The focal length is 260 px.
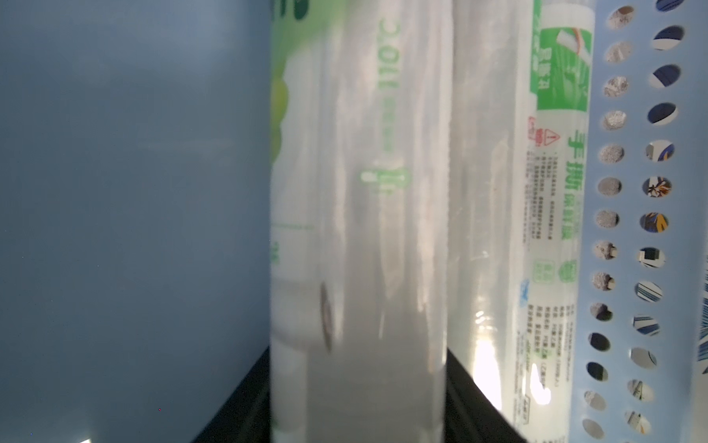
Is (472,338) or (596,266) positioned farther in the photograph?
(596,266)

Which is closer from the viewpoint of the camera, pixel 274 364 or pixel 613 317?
pixel 274 364

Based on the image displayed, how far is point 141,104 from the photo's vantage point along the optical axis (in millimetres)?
70

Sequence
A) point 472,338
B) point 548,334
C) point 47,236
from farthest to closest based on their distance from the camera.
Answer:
1. point 548,334
2. point 472,338
3. point 47,236

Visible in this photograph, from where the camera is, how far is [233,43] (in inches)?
3.14

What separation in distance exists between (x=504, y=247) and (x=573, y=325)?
0.07m

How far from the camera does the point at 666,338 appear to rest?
0.378 feet

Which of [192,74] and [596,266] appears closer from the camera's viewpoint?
[192,74]

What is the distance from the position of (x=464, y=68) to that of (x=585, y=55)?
0.07m

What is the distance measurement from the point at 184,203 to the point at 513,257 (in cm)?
10.4

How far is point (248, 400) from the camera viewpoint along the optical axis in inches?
2.85

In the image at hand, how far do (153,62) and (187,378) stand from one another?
0.09 meters

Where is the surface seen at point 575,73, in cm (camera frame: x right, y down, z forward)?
(9.1, -5.7, 10.5)

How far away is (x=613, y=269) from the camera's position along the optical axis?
5.01 inches

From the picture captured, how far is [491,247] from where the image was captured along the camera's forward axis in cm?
8.4

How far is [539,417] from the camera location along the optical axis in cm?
11.7

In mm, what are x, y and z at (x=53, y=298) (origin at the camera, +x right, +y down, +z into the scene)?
(-73, 17, 66)

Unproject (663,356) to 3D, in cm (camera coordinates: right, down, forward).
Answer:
(13.6, 5.6, 11.6)

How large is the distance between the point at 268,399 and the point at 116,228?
5.8cm

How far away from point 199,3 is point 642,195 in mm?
187

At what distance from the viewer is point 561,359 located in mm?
116

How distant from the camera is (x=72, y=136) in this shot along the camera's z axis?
64 millimetres

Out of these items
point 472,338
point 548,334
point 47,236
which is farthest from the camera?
point 548,334
